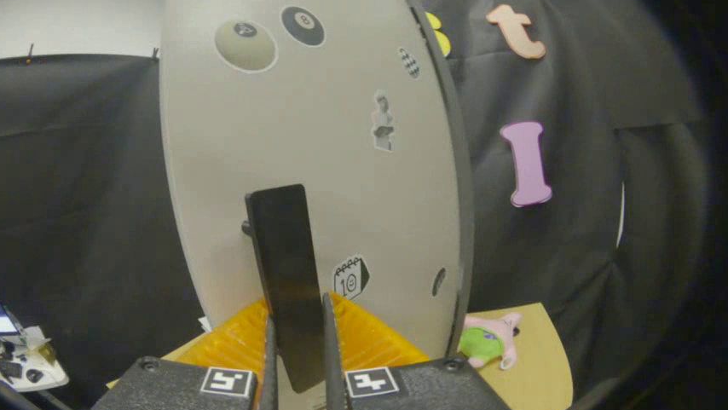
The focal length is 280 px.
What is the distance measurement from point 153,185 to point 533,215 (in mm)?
1554

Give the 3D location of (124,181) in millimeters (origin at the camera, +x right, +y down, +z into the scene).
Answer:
(-951, -95, 788)

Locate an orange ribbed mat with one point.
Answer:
(378,342)

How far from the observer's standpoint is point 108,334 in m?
0.65

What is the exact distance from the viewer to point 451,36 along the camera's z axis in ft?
2.67

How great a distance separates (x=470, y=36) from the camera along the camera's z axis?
789 millimetres

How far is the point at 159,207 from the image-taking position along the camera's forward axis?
36.82 inches

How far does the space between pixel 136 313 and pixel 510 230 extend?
1570mm

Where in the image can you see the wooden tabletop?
[540, 372]

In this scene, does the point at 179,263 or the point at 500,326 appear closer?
the point at 500,326

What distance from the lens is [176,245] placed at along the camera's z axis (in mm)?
989

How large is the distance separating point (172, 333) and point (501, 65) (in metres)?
1.88

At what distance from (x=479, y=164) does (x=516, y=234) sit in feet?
1.13

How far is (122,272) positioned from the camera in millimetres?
756

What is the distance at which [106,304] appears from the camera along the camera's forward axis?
67.6 centimetres

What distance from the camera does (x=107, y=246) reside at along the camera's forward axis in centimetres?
71.5

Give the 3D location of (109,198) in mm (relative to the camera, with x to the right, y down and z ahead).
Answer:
(-983, -9, 732)

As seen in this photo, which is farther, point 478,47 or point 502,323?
point 478,47

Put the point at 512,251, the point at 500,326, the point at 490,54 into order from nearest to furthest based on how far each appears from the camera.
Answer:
the point at 500,326 → the point at 490,54 → the point at 512,251
